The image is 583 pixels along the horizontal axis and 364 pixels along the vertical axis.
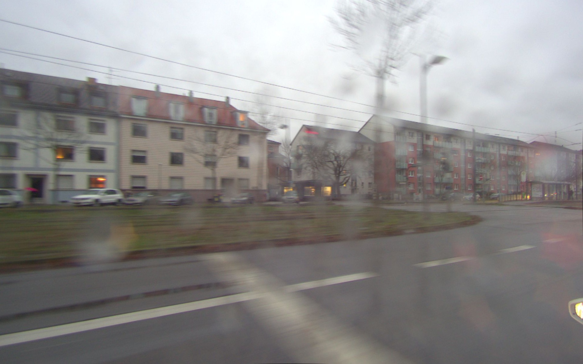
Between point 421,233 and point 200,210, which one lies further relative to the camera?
point 200,210

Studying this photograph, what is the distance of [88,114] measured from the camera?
33056 millimetres

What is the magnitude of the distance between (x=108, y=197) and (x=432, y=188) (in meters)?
62.6

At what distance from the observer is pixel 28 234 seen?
717 centimetres

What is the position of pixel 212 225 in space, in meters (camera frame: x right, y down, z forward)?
(-2.54, 1.23, 9.29)

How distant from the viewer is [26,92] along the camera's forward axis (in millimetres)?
31395

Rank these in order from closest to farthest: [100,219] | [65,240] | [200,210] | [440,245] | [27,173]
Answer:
[65,240] < [440,245] < [100,219] < [200,210] < [27,173]

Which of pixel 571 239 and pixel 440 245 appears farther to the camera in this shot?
pixel 571 239

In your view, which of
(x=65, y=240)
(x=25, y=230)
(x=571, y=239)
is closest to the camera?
(x=65, y=240)

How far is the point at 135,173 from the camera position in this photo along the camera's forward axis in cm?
3523

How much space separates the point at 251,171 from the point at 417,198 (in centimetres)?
2635

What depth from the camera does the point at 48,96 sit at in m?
32.3

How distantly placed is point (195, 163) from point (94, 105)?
40.5 ft

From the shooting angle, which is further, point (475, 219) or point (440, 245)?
point (475, 219)

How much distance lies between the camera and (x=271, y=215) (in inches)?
531

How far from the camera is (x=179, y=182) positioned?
124 feet

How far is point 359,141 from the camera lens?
64.1 meters

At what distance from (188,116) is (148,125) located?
16.1ft

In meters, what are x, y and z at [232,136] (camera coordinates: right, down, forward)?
(-8.50, -6.28, 41.20)

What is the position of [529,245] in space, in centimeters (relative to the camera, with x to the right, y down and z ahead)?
(596, 150, 756)

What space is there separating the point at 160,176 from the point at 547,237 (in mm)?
36644

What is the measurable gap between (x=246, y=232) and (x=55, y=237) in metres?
4.28

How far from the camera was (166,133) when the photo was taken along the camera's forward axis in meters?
37.0
